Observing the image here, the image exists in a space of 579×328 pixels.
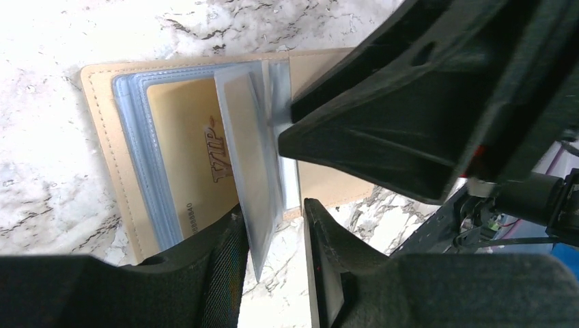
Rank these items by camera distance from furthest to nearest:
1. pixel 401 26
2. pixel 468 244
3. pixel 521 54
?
pixel 468 244
pixel 401 26
pixel 521 54

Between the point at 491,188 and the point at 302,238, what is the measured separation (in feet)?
0.431

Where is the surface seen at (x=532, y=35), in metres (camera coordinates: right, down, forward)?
(0.065, -0.036, 0.080)

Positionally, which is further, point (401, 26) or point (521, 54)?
point (401, 26)

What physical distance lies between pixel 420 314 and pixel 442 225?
359 mm

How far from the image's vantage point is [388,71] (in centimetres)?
11.0

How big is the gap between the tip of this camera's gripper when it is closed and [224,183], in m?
0.030

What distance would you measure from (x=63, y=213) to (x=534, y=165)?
0.628ft

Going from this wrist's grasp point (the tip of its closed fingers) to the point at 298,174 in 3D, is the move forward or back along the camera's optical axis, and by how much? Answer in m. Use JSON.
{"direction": "forward", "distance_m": 0.038}

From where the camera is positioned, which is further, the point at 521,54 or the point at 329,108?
the point at 329,108

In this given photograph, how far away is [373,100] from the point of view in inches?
4.77

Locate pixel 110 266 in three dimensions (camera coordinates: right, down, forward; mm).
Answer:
(-24, 13, 39)

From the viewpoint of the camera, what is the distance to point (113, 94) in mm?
124

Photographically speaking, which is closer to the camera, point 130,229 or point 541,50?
point 541,50

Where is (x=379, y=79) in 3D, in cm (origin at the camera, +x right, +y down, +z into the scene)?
(3.3, -3.4, 11.3)

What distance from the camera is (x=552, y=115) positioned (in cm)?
9.2

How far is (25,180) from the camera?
4.70 inches

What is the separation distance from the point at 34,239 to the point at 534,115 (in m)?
0.198

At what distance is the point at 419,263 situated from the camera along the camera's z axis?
0.033 meters

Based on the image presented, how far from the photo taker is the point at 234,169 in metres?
0.119

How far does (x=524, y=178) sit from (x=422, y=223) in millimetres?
222

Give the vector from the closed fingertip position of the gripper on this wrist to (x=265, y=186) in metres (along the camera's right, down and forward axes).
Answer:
(-0.007, -0.009, 0.006)

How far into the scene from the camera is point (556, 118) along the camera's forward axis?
0.092m

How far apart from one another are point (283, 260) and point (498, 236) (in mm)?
384

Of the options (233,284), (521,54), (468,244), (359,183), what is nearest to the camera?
(521,54)

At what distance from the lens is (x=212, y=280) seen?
75mm

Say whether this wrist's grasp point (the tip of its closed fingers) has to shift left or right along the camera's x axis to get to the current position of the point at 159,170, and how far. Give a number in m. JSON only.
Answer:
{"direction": "left", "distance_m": 0.054}
